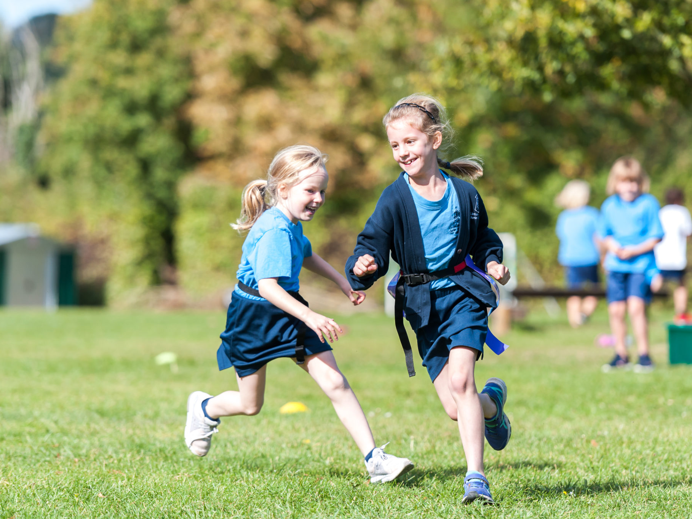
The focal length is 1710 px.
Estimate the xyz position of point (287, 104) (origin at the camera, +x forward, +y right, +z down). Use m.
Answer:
(47.65, -1.64, -4.32)

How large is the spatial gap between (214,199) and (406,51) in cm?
821

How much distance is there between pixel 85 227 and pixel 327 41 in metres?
12.7

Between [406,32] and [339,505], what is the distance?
36.5m

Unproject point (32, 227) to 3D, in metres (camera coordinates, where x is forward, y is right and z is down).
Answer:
(59.98, -11.03, -1.14)

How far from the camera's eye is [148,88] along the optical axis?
57.2 m

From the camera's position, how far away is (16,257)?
174ft

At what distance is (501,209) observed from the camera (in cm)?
4141

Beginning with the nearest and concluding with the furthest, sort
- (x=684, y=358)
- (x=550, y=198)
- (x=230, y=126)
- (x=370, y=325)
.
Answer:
(x=684, y=358) < (x=370, y=325) < (x=550, y=198) < (x=230, y=126)

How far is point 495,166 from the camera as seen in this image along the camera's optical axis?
42695mm

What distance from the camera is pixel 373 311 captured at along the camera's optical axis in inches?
1609

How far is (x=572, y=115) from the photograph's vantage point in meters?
43.0

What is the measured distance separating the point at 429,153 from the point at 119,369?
33.3 ft

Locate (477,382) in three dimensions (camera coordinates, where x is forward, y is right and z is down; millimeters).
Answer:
(15166, 1165, 1097)

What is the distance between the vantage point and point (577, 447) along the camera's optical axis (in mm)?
9534

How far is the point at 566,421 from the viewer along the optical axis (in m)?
11.2

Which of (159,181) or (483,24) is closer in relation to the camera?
(483,24)

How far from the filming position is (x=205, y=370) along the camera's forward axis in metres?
17.3

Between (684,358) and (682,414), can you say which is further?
(684,358)

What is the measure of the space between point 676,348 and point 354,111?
92.1 feet

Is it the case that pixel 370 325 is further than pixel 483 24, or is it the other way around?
pixel 370 325

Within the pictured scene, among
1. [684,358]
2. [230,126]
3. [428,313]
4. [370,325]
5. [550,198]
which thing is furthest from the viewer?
[230,126]

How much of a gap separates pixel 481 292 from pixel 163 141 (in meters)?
51.8
